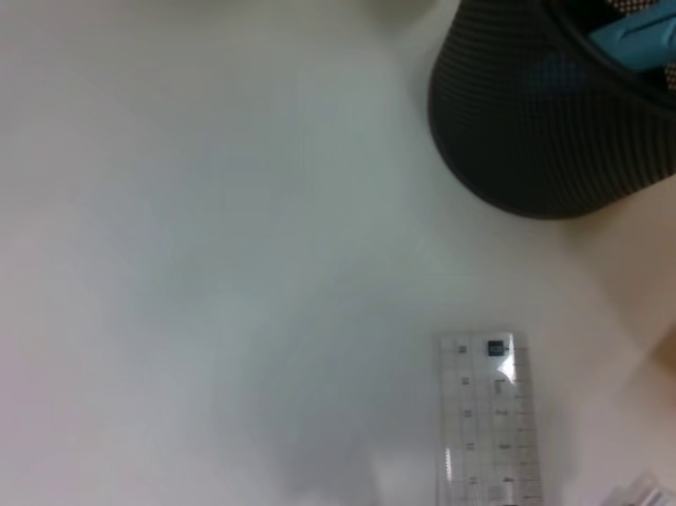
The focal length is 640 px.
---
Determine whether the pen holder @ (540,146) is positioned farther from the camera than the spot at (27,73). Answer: Nope
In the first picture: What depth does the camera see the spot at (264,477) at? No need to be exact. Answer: 8 inches
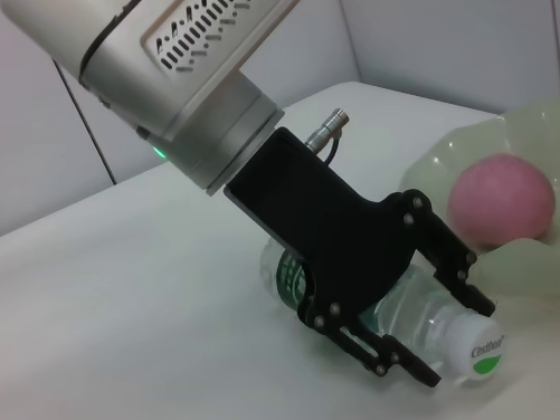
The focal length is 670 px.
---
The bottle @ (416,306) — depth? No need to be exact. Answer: 14 inches
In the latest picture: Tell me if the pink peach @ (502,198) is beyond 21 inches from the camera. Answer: Nope
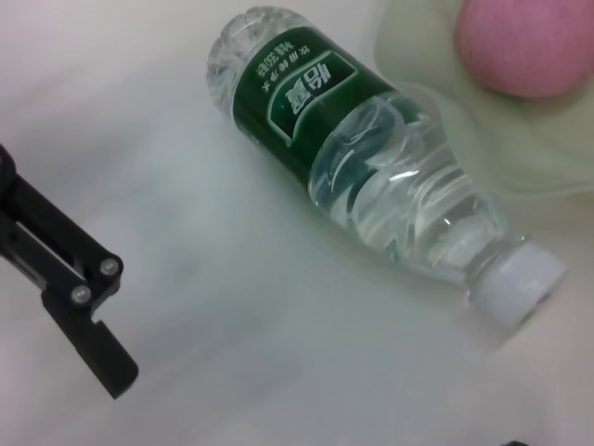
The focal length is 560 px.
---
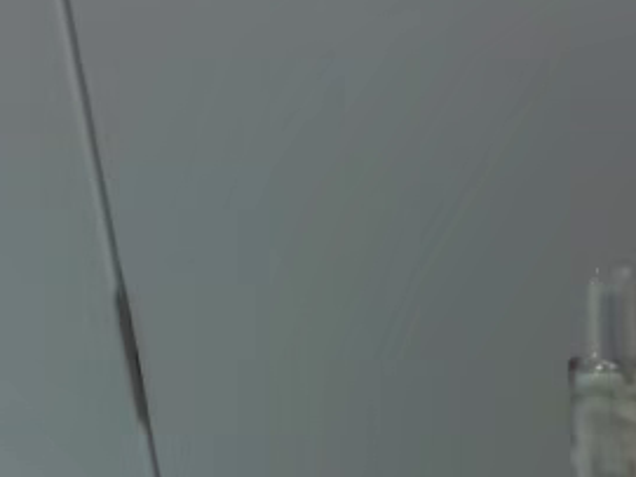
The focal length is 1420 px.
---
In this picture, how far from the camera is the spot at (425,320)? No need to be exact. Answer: 15 inches
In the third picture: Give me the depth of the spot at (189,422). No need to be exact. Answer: 9 inches
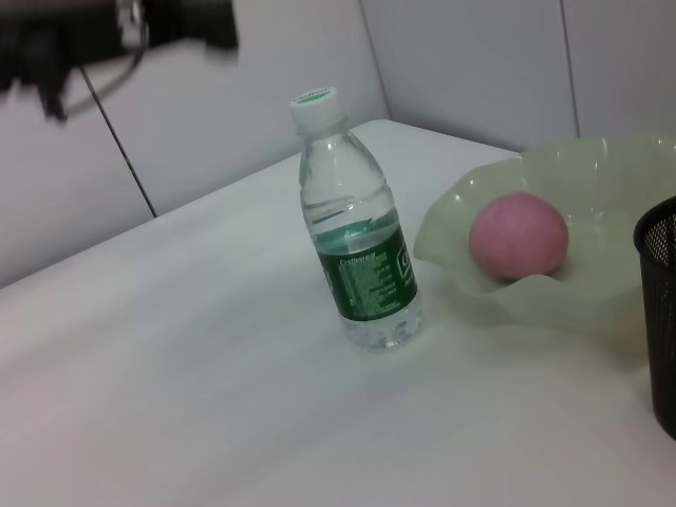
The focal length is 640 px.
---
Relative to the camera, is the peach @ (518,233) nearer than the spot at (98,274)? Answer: Yep
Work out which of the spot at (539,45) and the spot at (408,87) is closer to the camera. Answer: The spot at (539,45)
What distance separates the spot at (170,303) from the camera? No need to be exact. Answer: 24 inches
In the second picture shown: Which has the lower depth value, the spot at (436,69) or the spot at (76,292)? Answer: The spot at (76,292)
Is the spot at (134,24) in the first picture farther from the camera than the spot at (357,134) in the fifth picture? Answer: Nope
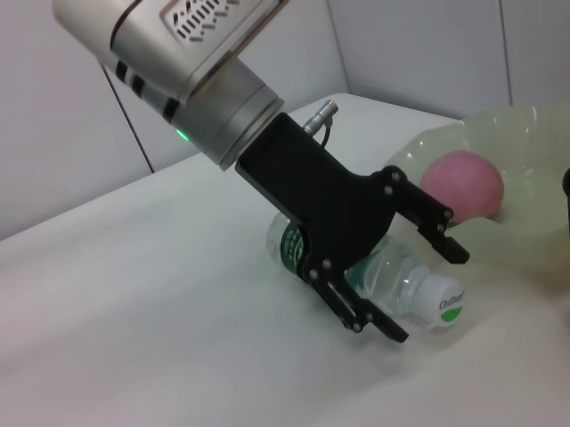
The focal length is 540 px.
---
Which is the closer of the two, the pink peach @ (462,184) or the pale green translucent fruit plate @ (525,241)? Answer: The pale green translucent fruit plate
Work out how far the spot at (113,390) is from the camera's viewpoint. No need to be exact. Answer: 16 inches
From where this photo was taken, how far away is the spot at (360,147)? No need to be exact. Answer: 27 inches
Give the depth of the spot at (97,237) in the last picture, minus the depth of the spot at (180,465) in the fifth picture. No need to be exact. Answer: 11 inches
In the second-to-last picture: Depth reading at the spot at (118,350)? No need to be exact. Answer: 22 inches
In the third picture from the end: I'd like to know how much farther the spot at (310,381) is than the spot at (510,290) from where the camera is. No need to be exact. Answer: 2 inches
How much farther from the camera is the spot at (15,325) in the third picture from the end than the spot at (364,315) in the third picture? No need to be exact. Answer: 10 inches
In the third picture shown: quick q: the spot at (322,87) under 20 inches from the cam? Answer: Yep
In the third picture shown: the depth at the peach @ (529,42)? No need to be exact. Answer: 9 inches
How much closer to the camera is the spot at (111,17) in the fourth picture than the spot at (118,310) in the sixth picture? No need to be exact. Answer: 4 inches
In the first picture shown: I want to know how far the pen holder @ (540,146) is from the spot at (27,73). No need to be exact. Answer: 7 inches
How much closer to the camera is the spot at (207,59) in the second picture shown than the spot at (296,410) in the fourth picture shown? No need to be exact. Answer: 5 inches
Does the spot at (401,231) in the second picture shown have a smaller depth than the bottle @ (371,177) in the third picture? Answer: Nope
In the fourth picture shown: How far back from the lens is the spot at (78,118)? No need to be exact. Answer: 18 inches
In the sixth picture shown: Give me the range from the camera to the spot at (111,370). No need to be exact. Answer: 17 inches
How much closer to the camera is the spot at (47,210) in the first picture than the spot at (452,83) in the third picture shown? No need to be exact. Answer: 2 inches
